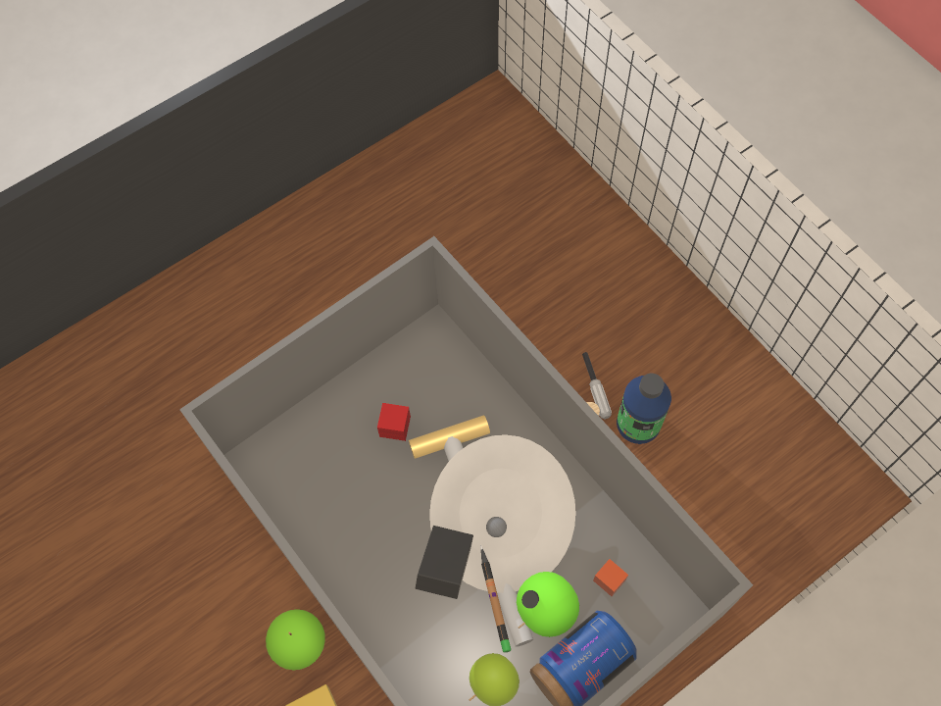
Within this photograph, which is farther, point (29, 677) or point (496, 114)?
point (496, 114)

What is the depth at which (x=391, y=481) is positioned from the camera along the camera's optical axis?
1.448 metres

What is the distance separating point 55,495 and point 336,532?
394 millimetres

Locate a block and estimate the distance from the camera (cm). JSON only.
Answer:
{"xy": [393, 422], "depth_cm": 144.5}

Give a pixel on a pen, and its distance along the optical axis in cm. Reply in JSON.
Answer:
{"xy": [495, 603], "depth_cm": 132.1}

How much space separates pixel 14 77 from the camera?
2544mm

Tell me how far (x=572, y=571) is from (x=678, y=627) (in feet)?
0.496

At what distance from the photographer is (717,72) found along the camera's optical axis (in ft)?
8.246

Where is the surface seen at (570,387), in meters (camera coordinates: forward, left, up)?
(1.321, -0.125, -0.043)

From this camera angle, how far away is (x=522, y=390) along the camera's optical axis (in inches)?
57.89

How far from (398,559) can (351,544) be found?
6.7cm

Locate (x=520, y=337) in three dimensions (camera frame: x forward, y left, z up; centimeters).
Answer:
(135.2, -6.3, 1.9)

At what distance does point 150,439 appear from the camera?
58.41 inches

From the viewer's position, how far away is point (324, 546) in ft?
4.629

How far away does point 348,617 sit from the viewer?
137.1cm

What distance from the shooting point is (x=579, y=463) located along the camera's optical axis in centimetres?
145.3

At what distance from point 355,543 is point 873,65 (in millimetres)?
1824

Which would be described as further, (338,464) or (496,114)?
(496,114)
